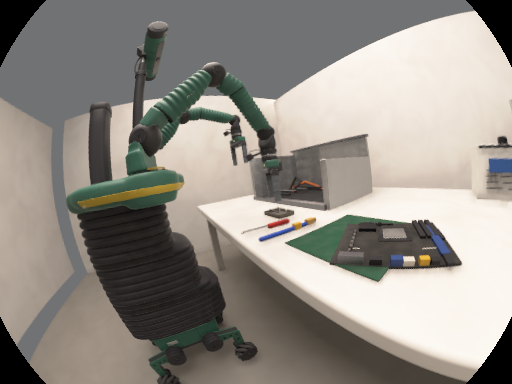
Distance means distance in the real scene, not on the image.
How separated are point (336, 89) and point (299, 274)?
2.002 meters

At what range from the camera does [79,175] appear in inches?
54.61

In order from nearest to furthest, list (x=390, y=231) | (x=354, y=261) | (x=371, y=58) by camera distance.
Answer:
1. (x=354, y=261)
2. (x=390, y=231)
3. (x=371, y=58)

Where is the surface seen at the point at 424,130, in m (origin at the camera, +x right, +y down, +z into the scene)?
(1.400, -0.511, 0.864)

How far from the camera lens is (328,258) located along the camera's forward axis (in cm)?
37.4

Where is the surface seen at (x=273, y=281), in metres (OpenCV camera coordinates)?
(0.156, 0.796, 1.380)

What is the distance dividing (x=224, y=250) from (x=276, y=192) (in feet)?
6.000

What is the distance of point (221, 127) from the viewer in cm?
228.9

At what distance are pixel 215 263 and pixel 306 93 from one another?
8.053 feet

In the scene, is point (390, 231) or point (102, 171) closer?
point (390, 231)

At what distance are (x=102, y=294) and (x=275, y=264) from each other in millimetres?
2003

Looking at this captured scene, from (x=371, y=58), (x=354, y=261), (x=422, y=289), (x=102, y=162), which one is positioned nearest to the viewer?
(x=422, y=289)

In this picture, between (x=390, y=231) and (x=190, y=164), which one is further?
(x=190, y=164)

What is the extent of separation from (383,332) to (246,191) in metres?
2.394

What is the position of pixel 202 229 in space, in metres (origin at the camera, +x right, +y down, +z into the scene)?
(-0.727, 0.510, 2.219)

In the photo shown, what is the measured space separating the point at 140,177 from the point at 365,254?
0.586 m

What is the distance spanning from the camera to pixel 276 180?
622 mm

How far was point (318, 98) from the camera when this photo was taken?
6.023ft

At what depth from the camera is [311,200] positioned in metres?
1.041

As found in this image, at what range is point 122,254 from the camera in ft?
1.336

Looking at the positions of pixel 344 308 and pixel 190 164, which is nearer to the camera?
pixel 344 308

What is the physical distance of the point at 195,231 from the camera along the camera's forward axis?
2175 mm

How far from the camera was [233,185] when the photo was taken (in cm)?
240.5
